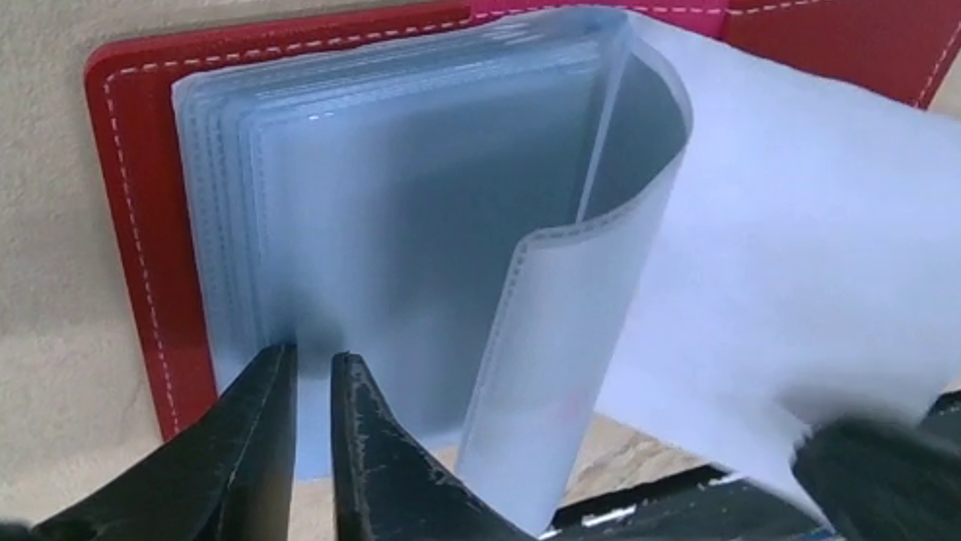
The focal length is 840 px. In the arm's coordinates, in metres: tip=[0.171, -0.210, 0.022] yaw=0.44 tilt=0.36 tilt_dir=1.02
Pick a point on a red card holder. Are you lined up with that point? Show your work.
Red card holder: at (868, 28)
Spot straight below the gripper: (287, 301)
Error right in the image ~ 0.114 m
Error up in the image ~ 0.046 m
Image right, in the arm's axes = (cos(yaw), sin(yaw)) = (cos(0.44), sin(0.44)) = (0.905, 0.426)
Image up, in the arm's axes = (-sin(yaw), cos(yaw)) = (-0.426, 0.905)
Move = error right * image right + error up * image up = 0.114 * (0.905, 0.426) + 0.046 * (-0.426, 0.905) = (0.084, 0.090) m
Target = tip + move = (0.171, -0.210) + (0.084, 0.090) = (0.255, -0.120) m
Length of the move = sqrt(0.084**2 + 0.090**2) = 0.123 m
Lined up (within 0.02 m)? 0.123 >= 0.02, so no
